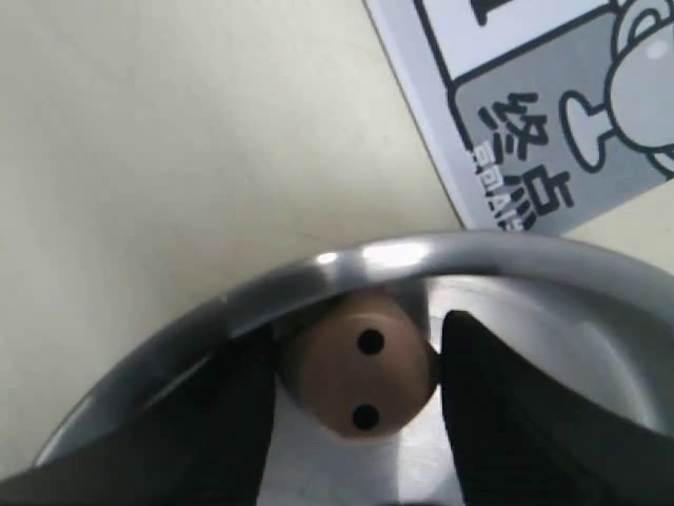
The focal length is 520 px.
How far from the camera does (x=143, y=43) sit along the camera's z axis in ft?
0.389

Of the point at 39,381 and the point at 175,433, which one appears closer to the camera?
the point at 175,433

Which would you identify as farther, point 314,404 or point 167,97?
point 167,97

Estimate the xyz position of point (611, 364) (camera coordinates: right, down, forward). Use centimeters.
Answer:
(7.3, 3.5, 13.9)

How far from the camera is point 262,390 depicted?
0.345ft

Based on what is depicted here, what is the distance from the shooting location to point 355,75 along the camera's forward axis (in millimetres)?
125

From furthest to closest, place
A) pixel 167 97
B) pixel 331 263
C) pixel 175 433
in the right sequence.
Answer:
pixel 167 97 → pixel 331 263 → pixel 175 433

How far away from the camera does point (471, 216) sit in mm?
134

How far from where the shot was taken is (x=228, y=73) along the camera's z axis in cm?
12.2

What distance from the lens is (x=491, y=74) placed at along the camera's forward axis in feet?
0.421

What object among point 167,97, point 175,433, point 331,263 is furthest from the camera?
point 167,97

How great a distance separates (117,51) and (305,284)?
0.234 ft

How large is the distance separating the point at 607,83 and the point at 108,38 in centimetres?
12.0

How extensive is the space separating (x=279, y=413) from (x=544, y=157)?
9.6cm

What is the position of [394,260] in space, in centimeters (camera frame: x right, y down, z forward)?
(1.0, 0.5, 9.1)

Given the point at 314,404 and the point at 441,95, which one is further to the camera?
the point at 441,95

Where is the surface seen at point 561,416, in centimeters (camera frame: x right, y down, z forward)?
(3.2, 2.6, 7.5)

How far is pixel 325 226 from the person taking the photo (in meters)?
0.130

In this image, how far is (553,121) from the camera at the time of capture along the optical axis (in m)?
0.132

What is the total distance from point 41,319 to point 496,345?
105 millimetres

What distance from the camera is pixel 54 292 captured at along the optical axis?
12.6cm

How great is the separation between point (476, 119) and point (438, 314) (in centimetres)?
5.1
